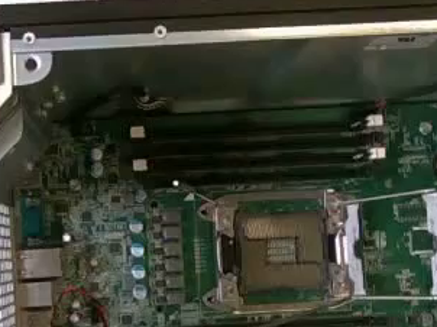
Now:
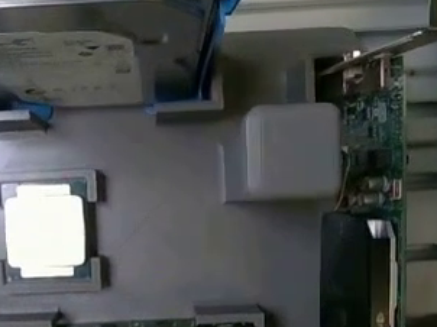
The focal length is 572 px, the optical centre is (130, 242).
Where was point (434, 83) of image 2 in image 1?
out of view
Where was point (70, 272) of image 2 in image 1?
out of view
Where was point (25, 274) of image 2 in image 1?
out of view
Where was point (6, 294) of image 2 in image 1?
out of view
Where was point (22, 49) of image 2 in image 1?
out of view
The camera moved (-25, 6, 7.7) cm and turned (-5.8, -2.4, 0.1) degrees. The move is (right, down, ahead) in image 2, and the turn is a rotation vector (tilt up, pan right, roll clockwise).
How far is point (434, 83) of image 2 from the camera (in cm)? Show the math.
Match in image 1: out of view, so can't triangulate
Depth by eye ≈ 31.4 cm
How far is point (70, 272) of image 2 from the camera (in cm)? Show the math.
Match in image 1: out of view, so can't triangulate
Depth by eye ≈ 30.6 cm
